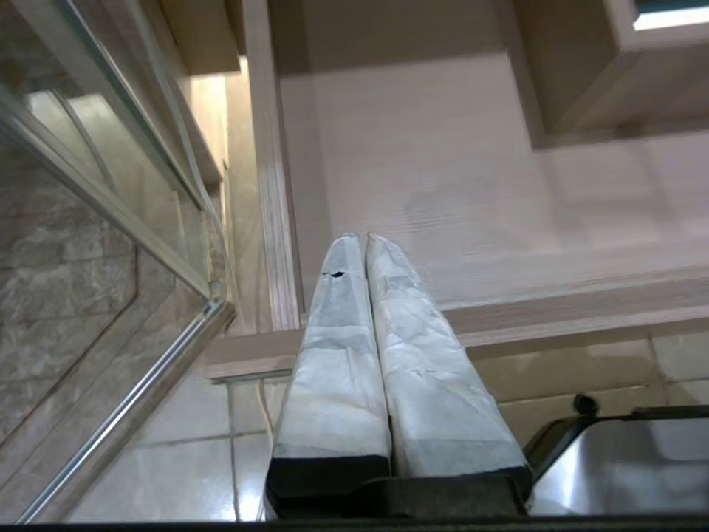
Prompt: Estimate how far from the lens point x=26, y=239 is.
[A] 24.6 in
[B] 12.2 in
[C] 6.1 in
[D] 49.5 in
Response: [A] 24.6 in

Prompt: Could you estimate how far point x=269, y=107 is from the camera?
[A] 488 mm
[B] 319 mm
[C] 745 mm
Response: [B] 319 mm

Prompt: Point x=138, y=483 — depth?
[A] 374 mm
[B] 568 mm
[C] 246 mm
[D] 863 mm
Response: [B] 568 mm

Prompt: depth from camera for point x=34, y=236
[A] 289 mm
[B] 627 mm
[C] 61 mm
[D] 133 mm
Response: [B] 627 mm

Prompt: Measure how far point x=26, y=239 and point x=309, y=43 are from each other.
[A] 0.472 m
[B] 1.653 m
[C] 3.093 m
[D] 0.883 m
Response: [A] 0.472 m

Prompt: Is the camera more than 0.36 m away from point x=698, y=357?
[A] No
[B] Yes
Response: [B] Yes

